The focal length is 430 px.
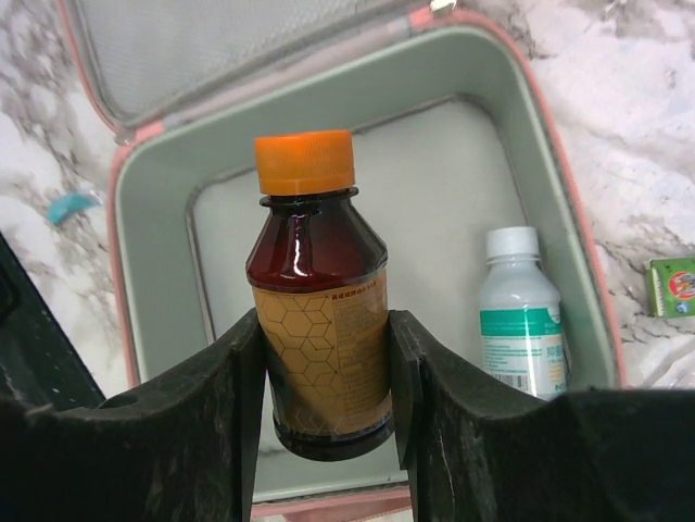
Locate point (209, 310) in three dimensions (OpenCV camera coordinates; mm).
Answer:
(-105, 35, 320)

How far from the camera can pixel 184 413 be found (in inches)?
2.65

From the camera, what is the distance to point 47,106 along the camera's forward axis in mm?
389

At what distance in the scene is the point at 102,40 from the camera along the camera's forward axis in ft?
0.881

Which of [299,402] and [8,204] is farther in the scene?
[8,204]

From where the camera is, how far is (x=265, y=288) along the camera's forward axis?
4.58 inches

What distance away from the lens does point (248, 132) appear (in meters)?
0.271

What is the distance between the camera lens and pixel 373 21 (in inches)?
8.74

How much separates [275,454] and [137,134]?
0.749 ft

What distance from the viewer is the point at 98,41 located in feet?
0.883

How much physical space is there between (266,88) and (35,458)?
0.234 meters

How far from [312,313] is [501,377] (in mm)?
154

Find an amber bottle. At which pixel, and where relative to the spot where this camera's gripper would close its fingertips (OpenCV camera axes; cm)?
(320,326), offset (-0.1, -0.1, -3.4)

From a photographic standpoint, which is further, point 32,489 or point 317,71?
point 317,71

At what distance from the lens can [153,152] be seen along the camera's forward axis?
0.265 metres

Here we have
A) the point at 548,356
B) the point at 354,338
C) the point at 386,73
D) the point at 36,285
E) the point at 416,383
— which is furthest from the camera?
the point at 36,285

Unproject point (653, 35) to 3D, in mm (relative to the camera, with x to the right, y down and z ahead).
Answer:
(192, -144, 268)

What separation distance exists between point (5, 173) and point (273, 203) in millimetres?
414
